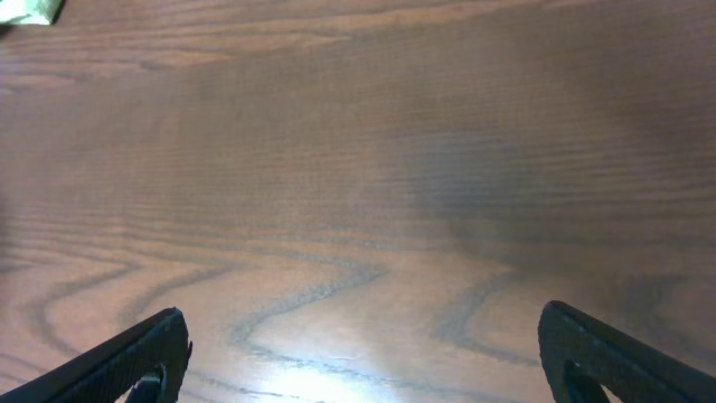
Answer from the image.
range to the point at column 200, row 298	0.259 meters
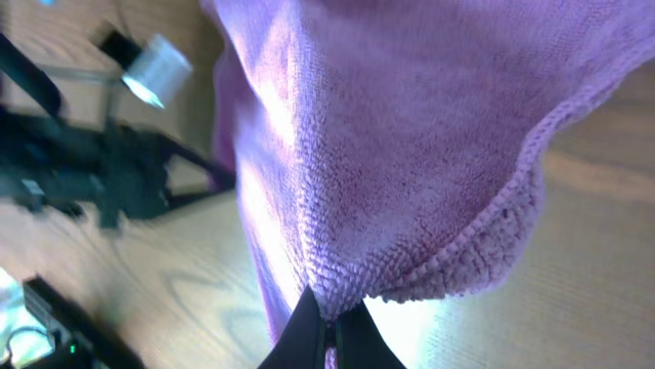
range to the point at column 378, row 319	0.252 meters
